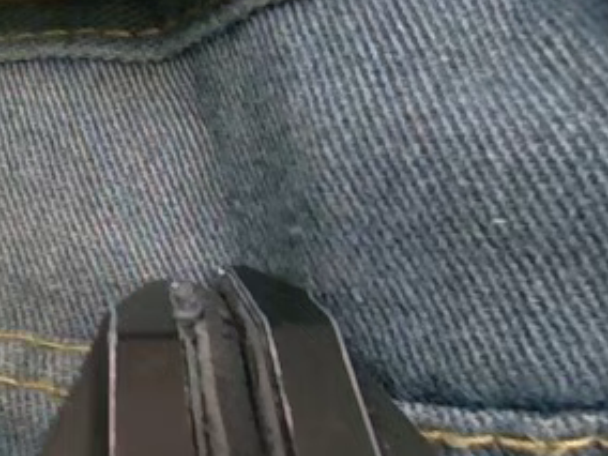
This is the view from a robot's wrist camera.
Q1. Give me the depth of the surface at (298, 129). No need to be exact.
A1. I'd say 9 centimetres.

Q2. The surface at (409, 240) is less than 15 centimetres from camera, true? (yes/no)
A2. yes

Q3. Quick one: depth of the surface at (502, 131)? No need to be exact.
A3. Depth: 9 centimetres.

